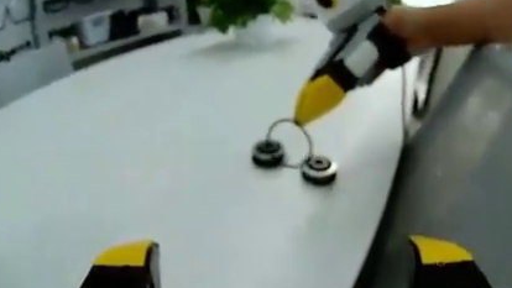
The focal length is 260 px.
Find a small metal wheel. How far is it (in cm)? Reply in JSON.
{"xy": [319, 171], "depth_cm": 28.9}
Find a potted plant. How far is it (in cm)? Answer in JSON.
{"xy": [245, 3], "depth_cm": 84.3}
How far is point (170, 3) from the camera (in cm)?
269.3
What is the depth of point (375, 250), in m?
0.229
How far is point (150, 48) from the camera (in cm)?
110.9
